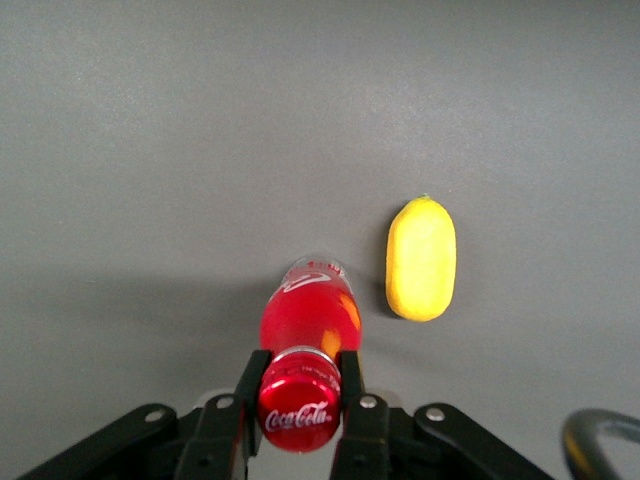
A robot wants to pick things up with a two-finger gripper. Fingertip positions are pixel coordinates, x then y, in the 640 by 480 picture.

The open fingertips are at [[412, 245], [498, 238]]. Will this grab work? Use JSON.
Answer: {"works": false, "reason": "finger_hits_object"}

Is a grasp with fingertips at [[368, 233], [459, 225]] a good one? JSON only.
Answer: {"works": true}

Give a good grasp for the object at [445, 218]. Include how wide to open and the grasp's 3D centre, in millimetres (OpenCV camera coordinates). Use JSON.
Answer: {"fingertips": [[370, 256], [457, 255]], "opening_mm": 65, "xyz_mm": [66, 11, 286]}

